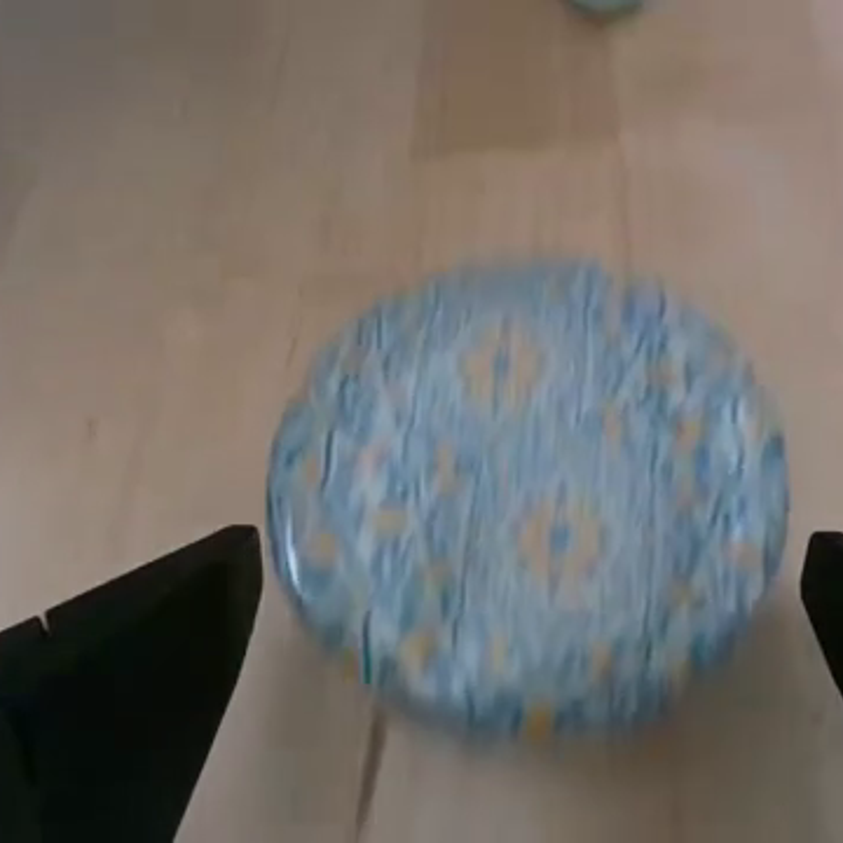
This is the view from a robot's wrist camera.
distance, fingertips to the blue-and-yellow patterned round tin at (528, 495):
21 millimeters
